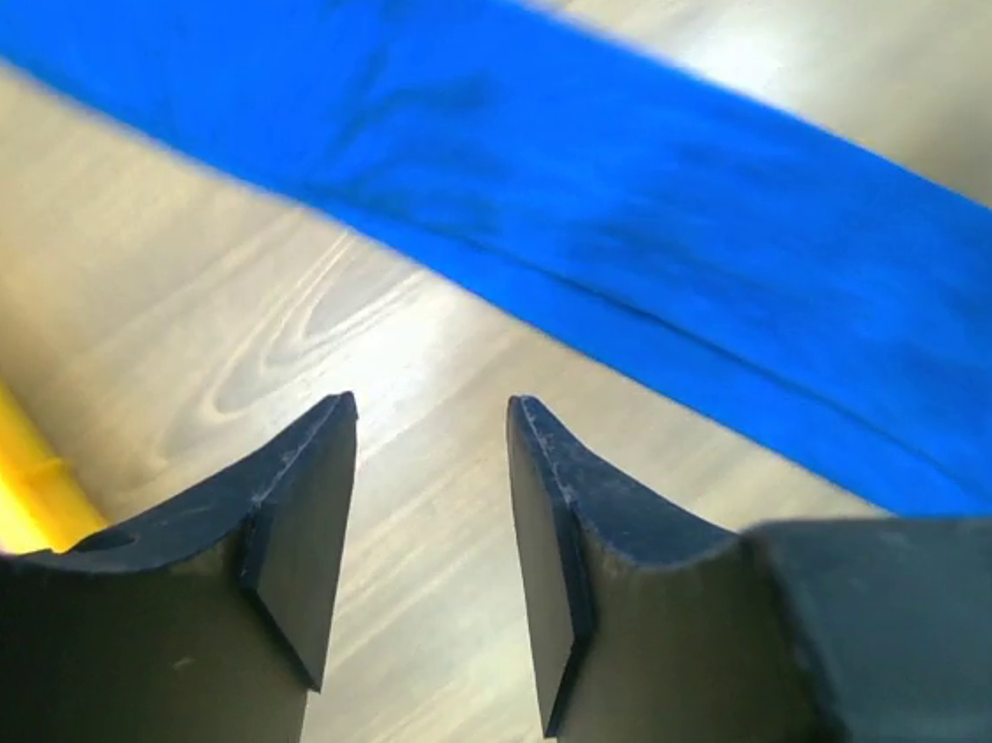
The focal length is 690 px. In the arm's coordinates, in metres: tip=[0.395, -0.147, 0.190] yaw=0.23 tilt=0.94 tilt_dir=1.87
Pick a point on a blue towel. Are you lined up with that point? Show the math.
Blue towel: at (772, 275)
Going straight down, the gripper lands at: (483, 381)
Offset right in the picture ≈ 0.133 m
Offset up in the picture ≈ 0.048 m
Picture right, in the arm's axes = (cos(yaw), sin(yaw)) = (cos(0.23), sin(0.23)) = (0.974, 0.228)
Picture up, in the arm's axes = (-sin(yaw), cos(yaw)) = (-0.228, 0.974)
Move = offset right × picture right + offset up × picture up = 0.133 × (0.974, 0.228) + 0.048 × (-0.228, 0.974) = (0.119, 0.077) m
Target = tip + move = (0.395, -0.147) + (0.119, 0.077) = (0.514, -0.070) m
Length of the move = √(0.119² + 0.077²) = 0.142 m
Lined up (within 0.02 m)? 0.142 ≥ 0.02, so no
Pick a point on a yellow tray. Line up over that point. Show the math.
Yellow tray: at (20, 488)
Going straight down, the gripper lands at: (483, 381)
Offset right in the picture ≈ -0.198 m
Offset up in the picture ≈ -0.044 m
Picture right, in the arm's axes = (cos(yaw), sin(yaw)) = (cos(0.23), sin(0.23)) = (0.974, 0.228)
Picture up, in the arm's axes = (-sin(yaw), cos(yaw)) = (-0.228, 0.974)
Move = offset right × picture right + offset up × picture up = -0.198 × (0.974, 0.228) + (-0.044) × (-0.228, 0.974) = (-0.183, -0.088) m
Target = tip + move = (0.395, -0.147) + (-0.183, -0.088) = (0.212, -0.235) m
Length of the move = √((-0.183)² + (-0.088)²) = 0.203 m
Lined up to begin with (within 0.02 m)? 0.203 ≥ 0.02, so no
